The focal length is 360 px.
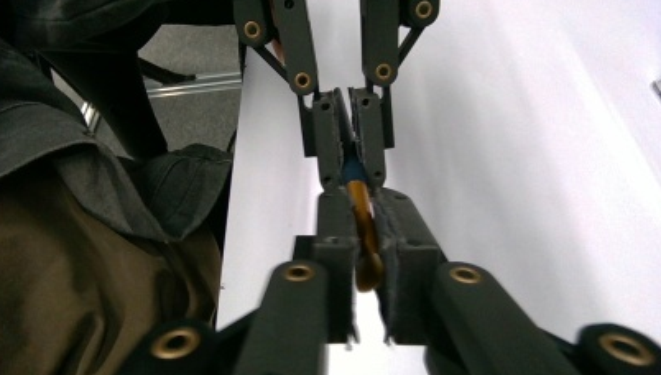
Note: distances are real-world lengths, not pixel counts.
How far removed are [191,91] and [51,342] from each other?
3.148 feet

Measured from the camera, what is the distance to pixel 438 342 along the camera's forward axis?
72 mm

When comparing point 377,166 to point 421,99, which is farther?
point 421,99

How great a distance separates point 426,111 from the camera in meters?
0.28

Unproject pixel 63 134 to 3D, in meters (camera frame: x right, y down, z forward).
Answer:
(-0.187, -0.038, 0.246)

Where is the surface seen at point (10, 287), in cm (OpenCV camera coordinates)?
(-21.9, 6.8, 24.0)

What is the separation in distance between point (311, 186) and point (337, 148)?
0.385 ft

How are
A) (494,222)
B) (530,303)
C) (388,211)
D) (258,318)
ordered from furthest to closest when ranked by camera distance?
1. (494,222)
2. (530,303)
3. (388,211)
4. (258,318)

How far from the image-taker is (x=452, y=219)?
0.749 ft

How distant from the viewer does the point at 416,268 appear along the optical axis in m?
0.08

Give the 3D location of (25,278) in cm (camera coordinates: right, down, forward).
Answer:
(-21.6, 6.5, 24.8)

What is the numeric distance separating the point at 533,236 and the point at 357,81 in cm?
17.3

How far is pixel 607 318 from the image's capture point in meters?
0.19

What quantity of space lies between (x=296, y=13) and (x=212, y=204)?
243 mm

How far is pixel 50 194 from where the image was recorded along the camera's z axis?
0.916 feet

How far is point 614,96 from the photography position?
261 mm

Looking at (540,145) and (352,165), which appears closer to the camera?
(352,165)

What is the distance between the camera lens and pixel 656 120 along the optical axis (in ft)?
0.81

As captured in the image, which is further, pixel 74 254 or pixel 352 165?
pixel 74 254

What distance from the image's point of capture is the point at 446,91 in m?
0.28

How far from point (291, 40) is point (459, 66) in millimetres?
215

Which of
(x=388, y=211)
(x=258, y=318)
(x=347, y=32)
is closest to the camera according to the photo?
(x=258, y=318)

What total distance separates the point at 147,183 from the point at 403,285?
33.1cm
